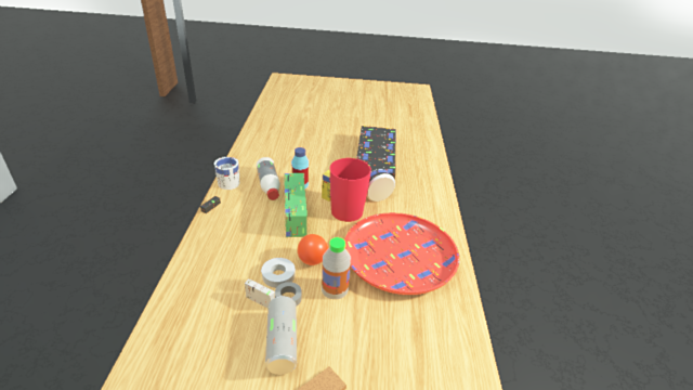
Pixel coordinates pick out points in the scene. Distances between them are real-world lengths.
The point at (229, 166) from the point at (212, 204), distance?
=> 14.2cm
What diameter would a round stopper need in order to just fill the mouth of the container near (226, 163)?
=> 5.4cm
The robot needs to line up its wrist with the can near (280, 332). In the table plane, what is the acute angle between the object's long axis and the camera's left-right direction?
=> 84 degrees
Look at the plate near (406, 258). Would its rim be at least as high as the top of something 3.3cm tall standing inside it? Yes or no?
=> no
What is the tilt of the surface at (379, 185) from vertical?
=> 0 degrees
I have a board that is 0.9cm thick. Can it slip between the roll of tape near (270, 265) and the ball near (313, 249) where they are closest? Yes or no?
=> yes
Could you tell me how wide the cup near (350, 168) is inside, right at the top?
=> 9.6cm
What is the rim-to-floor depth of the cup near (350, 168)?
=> 12.9cm
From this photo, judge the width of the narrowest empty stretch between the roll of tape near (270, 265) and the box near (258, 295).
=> 3.5cm
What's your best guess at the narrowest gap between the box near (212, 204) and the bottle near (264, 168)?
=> 10.8cm
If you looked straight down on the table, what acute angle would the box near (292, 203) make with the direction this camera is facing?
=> 10 degrees
